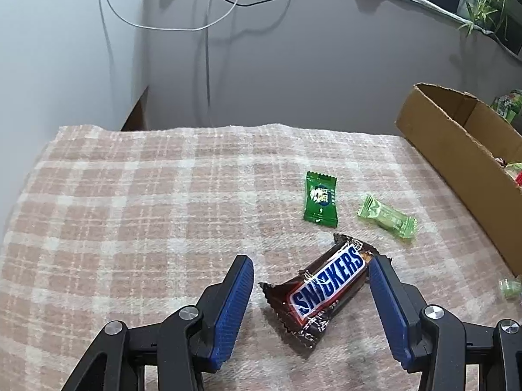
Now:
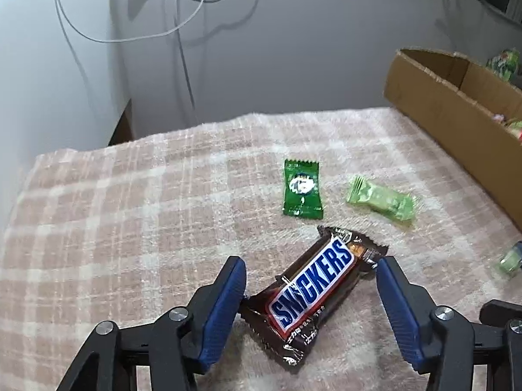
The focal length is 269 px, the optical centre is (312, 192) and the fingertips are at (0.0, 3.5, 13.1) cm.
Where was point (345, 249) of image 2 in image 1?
[358, 255]
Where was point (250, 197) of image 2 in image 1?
[275, 200]
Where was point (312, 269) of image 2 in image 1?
[331, 268]
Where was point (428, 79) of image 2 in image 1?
[439, 116]
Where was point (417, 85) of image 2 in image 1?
[428, 120]
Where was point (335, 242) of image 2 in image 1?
[350, 248]
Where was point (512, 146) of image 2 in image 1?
[507, 186]
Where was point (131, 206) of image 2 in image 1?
[160, 192]
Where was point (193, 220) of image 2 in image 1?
[221, 213]
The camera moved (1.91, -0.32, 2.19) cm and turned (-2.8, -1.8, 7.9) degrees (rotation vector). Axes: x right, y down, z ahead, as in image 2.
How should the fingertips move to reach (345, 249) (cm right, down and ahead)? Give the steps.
Match in image 1: (358, 255)
Lens distortion: small
Without the rotation = (358, 255) rotated by (2.8, 1.8, -7.9) degrees = (374, 234)
Shift in x = 374 − 345 = 29 px
Pixels from centre = 374 − 312 = 62 px
Depth = (focal length × move right − pixels from centre × move ahead) ÷ shift = (269 × 1.91 − 62 × 2.19) ÷ 29 = (513.79 − 135.78) ÷ 29 = 378.01 ÷ 29 = 13.0 cm
Right of the camera = (x − centre x) × depth ÷ focal length = (345 − 312) × 13.0 ÷ 269 = 1.6 cm
Down from the camera = (y − centre y) × depth ÷ focal length = (249 − 192) × 13.0 ÷ 269 = 2.8 cm
From the fingertips = (right, down, depth) − fingertips = (1.6, 2.8, 13.0) − (0.0, 3.5, 13.1) = (1.6, -0.7, -0.1) cm
Between the fingers? yes
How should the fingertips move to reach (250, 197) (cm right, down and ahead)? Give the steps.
Match in image 1: (275, 200)
Lens distortion: small
Without the rotation = (275, 200) rotated by (2.8, 1.8, -7.9) degrees = (284, 191)
Shift in x = 284 − 250 = 34 px
Pixels from centre = 284 − 312 = -28 px
Depth = (focal length × move right − pixels from centre × move ahead) ÷ shift = (269 × 1.91 − (-28) × 2.19) ÷ 34 = (513.79 − (-61.32)) ÷ 34 = 575.11 ÷ 34 = 16.9 cm
Right of the camera = (x − centre x) × depth ÷ focal length = (250 − 312) × 16.9 ÷ 269 = -3.9 cm
Down from the camera = (y − centre y) × depth ÷ focal length = (197 − 192) × 16.9 ÷ 269 = 0.3 cm
From the fingertips = (right, down, depth) − fingertips = (-3.9, 0.3, 16.9) − (0.0, 3.5, 13.1) = (-3.9, -3.2, 3.8) cm
Between the fingers? no
